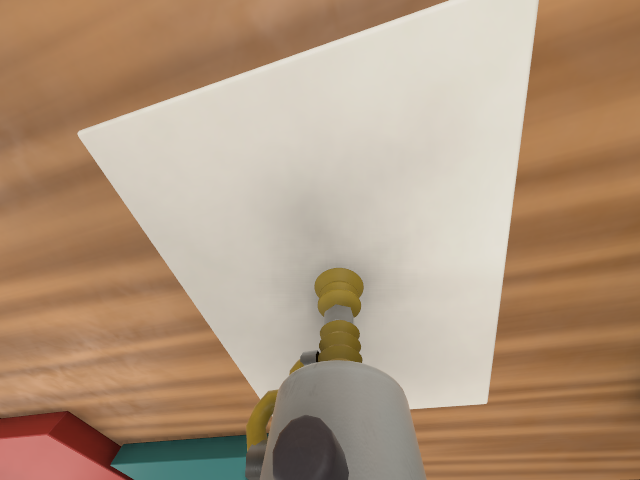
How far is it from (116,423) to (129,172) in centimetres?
47.0

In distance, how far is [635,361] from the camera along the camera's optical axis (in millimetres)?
232

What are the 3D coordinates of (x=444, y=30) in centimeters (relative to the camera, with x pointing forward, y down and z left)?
(7.0, -6.2, -3.7)

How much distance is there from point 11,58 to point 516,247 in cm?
34.6

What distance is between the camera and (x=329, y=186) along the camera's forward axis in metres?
0.095

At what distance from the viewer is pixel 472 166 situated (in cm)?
8.8

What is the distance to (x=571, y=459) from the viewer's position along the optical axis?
1.106ft

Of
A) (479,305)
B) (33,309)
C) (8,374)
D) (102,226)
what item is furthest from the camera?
(8,374)

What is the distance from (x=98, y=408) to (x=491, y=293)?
0.511 m

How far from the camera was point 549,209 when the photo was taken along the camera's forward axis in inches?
6.41

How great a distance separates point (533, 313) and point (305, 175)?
0.795 ft

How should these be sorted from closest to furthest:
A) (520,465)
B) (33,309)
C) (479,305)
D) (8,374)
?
(479,305) → (33,309) → (8,374) → (520,465)

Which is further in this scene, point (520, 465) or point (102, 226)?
point (520, 465)

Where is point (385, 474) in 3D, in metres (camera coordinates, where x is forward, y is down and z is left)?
(0.046, 0.045, -0.013)

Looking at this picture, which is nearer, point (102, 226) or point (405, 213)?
point (405, 213)

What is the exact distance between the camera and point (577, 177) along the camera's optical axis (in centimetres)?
15.2

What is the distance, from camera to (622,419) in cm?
28.1

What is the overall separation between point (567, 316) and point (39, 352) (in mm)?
558

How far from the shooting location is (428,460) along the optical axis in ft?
1.198

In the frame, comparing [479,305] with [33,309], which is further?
[33,309]

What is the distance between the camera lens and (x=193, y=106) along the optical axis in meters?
0.084

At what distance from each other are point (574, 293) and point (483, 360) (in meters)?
0.128

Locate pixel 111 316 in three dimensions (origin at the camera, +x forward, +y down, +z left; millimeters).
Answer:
(243, 78, 213)
